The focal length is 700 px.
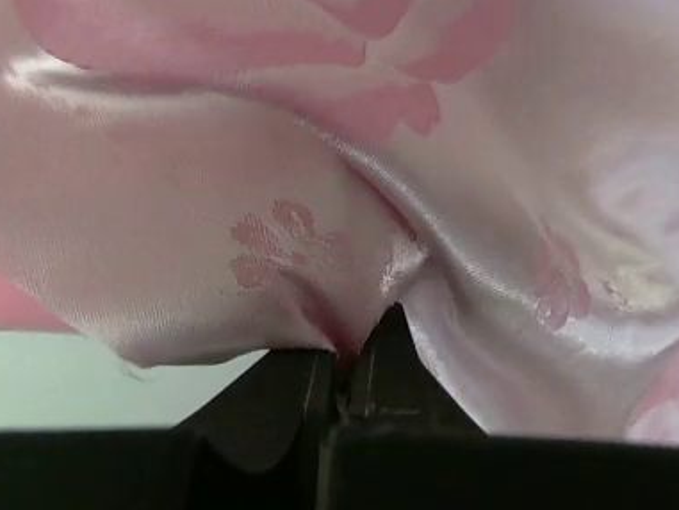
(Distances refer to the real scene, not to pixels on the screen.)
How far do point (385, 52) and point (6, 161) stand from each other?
8.3cm

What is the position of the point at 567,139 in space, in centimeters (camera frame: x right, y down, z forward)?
(5.8, -2.9, 17.2)

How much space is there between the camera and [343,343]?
11.6 cm

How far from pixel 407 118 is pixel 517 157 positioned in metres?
0.03

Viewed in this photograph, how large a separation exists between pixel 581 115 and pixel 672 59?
0.087 feet

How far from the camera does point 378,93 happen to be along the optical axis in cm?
15.6

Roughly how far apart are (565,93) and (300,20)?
0.222 ft

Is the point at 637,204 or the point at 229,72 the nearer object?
the point at 229,72

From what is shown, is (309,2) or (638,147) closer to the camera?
(309,2)

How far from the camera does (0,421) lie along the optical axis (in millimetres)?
209

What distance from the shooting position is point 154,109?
5.68 inches

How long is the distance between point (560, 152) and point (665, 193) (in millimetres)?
33

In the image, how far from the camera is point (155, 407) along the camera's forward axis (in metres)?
0.21

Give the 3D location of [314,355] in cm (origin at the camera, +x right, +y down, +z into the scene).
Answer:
(-0.4, 1.5, 10.8)

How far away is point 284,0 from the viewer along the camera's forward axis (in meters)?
0.15

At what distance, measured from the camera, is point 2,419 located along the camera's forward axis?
20.8cm

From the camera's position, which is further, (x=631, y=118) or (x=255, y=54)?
(x=631, y=118)

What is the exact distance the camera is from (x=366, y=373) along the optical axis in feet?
0.33

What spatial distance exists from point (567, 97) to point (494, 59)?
0.071 ft

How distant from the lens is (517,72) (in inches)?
6.52

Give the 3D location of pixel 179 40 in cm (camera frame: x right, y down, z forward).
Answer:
(-3.3, -4.5, 14.6)
